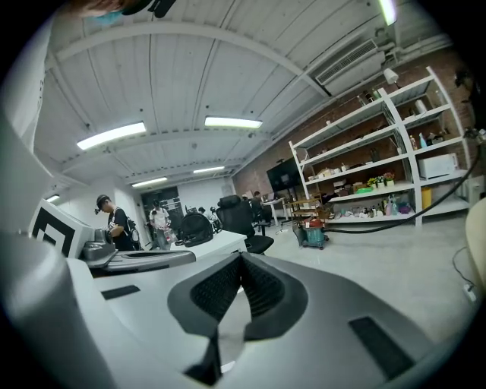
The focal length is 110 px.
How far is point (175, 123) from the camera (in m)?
1.912
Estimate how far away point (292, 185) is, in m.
2.899
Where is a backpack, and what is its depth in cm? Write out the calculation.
Location: (197, 227)
Endpoints: (180, 230), (212, 230)
Span in pixels = 212 - 180 = 32 px
Actual span ≈ 29.3 cm
Distance from the camera = focal length × actual span / span in pixels = 110 × 29.3 / 32 = 100.7 cm
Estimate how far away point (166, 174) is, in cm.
371.4
